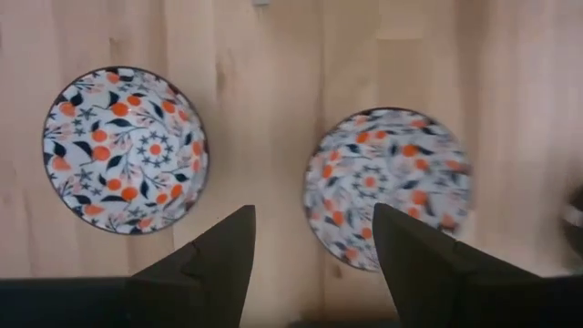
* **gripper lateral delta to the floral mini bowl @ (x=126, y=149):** left by 15.1cm
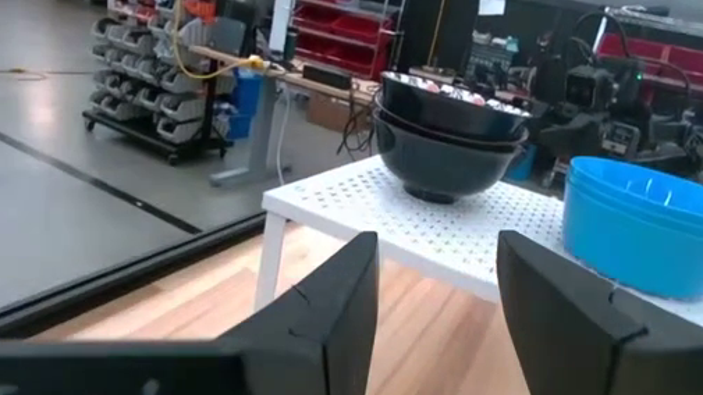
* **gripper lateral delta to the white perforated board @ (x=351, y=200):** left by 4.4cm
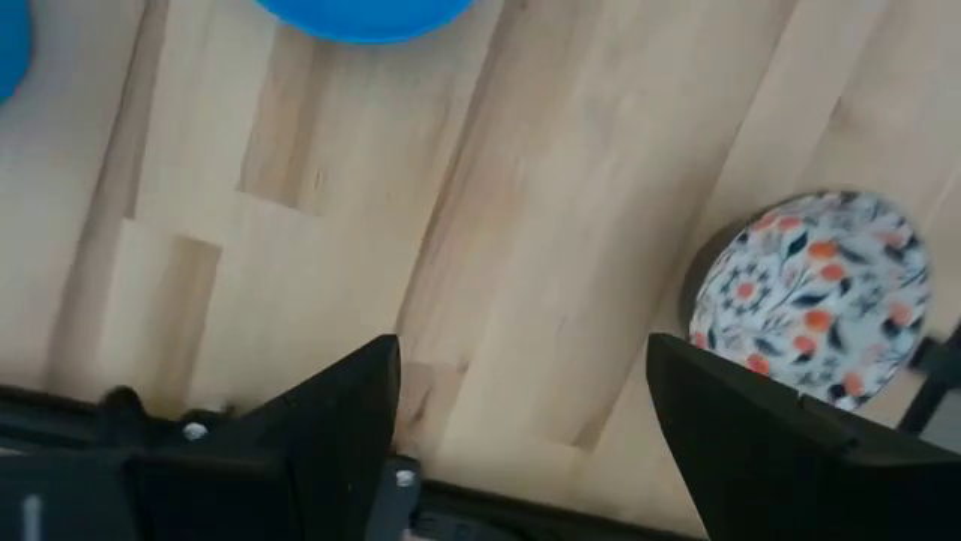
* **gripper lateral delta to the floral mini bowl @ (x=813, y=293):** right by 17.0cm
